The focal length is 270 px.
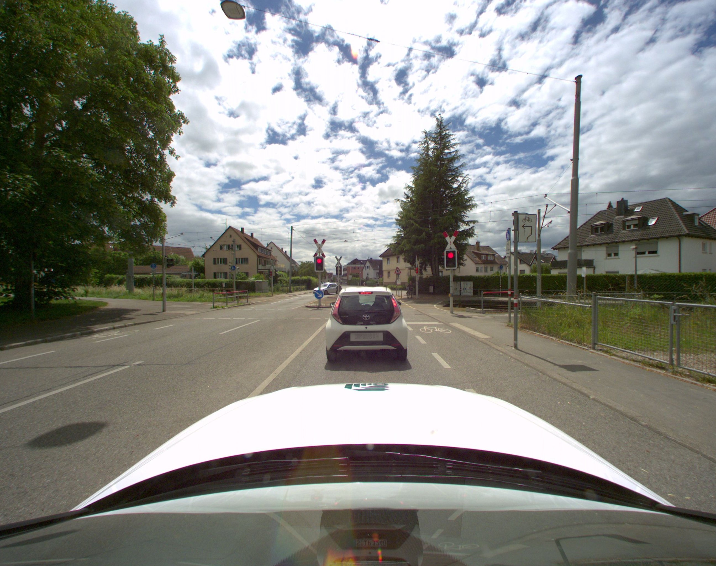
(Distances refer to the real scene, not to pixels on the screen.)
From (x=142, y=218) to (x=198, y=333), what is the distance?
12294mm

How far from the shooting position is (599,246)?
32.3 meters

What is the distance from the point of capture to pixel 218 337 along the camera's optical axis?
7.76 m

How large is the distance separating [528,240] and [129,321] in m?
14.6

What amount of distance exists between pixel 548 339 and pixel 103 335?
13.2m

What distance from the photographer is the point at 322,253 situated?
690 inches

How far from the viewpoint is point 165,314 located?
524 inches

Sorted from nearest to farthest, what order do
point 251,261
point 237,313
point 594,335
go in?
point 594,335 < point 237,313 < point 251,261

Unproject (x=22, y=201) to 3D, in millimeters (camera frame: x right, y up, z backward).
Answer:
(-9868, 2297, -7756)

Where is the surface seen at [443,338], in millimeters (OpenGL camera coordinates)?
(2193, -1536, -7323)

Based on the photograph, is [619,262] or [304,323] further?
[619,262]

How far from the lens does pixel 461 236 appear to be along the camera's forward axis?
24.4 metres

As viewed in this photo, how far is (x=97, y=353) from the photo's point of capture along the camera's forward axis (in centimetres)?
614

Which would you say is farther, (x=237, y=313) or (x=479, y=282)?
(x=479, y=282)

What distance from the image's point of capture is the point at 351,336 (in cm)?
495

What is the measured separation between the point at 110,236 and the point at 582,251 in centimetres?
4459

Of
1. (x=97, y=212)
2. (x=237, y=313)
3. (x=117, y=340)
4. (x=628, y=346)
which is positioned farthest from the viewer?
(x=237, y=313)

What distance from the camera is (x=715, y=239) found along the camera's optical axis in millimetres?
29185

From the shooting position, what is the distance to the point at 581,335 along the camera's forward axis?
666 cm

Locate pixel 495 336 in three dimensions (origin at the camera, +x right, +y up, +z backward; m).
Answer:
(3.63, -1.50, -7.34)

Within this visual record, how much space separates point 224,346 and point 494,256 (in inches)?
2506

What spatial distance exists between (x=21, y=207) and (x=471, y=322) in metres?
16.1

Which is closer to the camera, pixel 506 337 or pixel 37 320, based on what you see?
pixel 506 337
